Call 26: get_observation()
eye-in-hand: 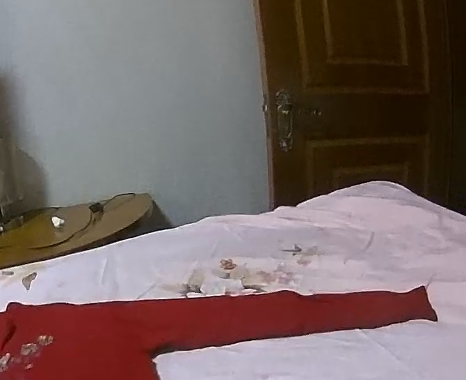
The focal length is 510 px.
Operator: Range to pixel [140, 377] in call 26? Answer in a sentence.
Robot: Pixel [140, 377] in call 26 sits about 2ft away.
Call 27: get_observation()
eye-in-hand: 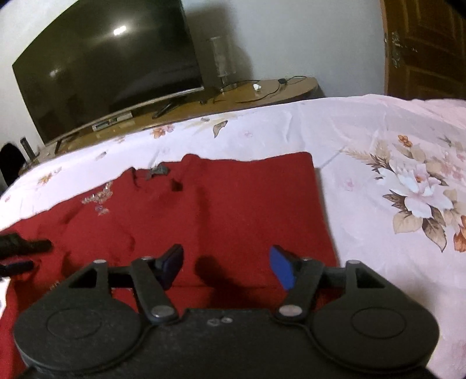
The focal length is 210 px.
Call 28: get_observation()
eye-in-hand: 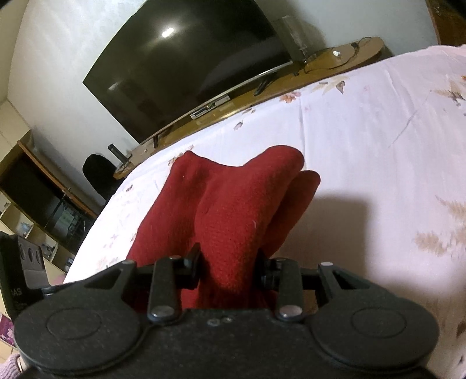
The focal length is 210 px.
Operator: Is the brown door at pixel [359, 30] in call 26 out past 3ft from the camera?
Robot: Yes.
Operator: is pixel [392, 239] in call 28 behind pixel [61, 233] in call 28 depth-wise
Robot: No.
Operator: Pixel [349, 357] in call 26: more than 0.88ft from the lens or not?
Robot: Yes.
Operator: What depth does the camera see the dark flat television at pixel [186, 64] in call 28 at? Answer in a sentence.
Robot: It's roughly 3ft from the lens.
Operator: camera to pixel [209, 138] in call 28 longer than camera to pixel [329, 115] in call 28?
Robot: Yes.
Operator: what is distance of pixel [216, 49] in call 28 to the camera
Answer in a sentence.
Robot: It's about 3ft away.
